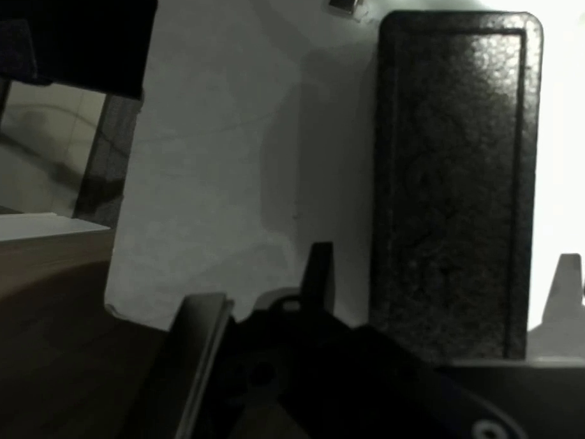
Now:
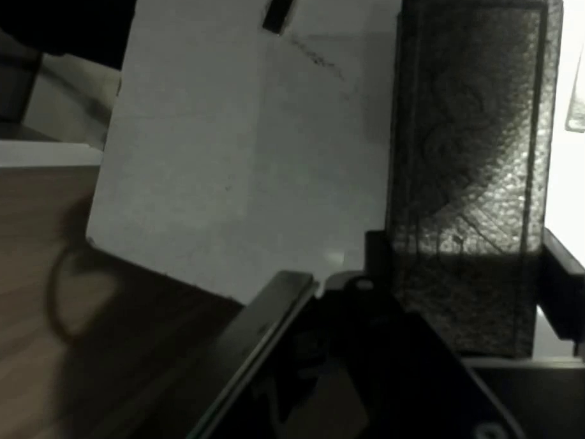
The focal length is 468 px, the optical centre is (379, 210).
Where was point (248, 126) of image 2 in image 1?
[317, 134]
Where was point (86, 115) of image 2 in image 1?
[51, 181]
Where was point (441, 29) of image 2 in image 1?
moved
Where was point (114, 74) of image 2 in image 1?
[80, 136]
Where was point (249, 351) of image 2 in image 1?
on the gripper
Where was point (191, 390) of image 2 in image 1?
on the gripper
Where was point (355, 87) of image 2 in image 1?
hidden
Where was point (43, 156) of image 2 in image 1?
[6, 228]
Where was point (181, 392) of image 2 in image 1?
on the gripper
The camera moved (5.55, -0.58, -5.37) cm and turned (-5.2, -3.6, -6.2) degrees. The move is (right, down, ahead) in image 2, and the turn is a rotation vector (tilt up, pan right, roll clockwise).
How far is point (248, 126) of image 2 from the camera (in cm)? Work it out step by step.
Match in image 1: (317, 134)
Lens distortion: small
Without the rotation = (317, 134) rotated by (5.2, 3.6, 6.2) degrees = (357, 85)
Parallax in x = 357 - 248 = 109 px
Pixels from centre = 357 - 379 = -22 px
Depth = (focal length * move right - pixels from centre * move ahead) / parallax = (468 * 5.55 - (-22) * (-5.37)) / 109 = (2597.4 - 118.14) / 109 = 2479.26 / 109 = 22.7 cm
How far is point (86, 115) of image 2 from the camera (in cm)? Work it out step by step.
Match in image 1: (51, 181)
Lens distortion: small
Without the rotation = (51, 181) rotated by (5.2, 3.6, 6.2) degrees = (96, 107)
Parallax in x = 96 - 86 = 10 px
Pixels from centre = 96 - 379 = -283 px
Depth = (focal length * move right - pixels from centre * move ahead) / parallax = (468 * 5.55 - (-283) * (-5.37)) / 10 = (2597.4 - 1519.71) / 10 = 1077.69 / 10 = 107.8 cm
